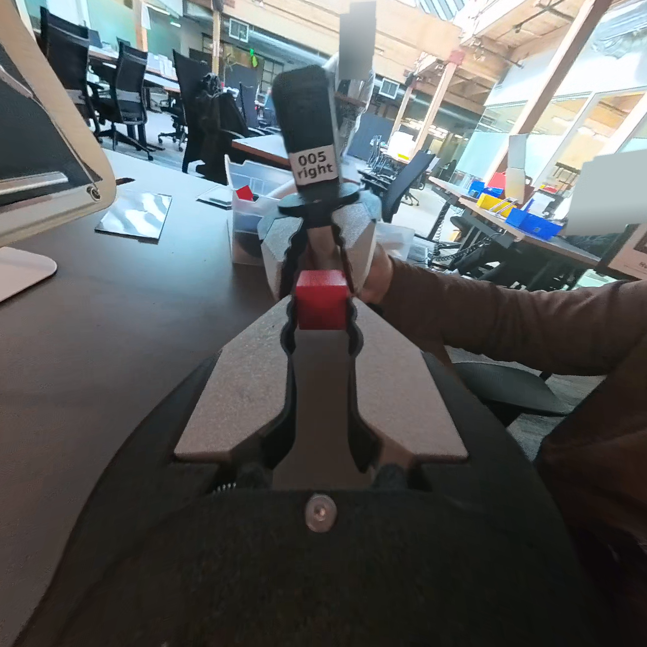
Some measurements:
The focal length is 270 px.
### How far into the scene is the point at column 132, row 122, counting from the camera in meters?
2.98

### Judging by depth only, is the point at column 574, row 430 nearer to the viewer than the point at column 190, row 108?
Yes

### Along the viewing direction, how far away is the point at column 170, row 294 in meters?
0.30

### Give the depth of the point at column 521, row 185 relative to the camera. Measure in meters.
2.03

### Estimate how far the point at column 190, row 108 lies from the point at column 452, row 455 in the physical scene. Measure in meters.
2.29

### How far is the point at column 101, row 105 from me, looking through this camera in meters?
2.75

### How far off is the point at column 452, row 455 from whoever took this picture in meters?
0.06

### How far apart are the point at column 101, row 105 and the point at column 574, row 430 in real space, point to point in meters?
4.22

